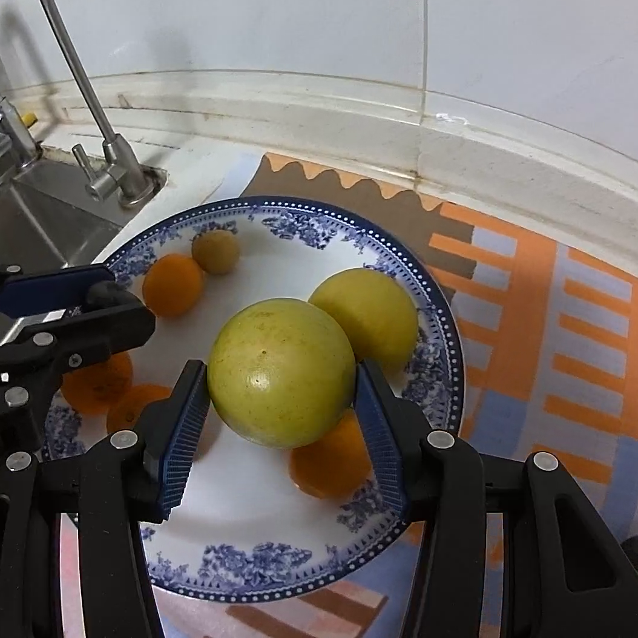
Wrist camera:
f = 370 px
Operator: Suppose the image is cut in two down the middle and only the left piece is saved. Is the speckled yellow fruit at 216,251 in the saved piece?
Robot: Yes.
Operator: Would the speckled yellow fruit at 216,251 have to move rightward in the picture to reach its centre?
Robot: Yes.
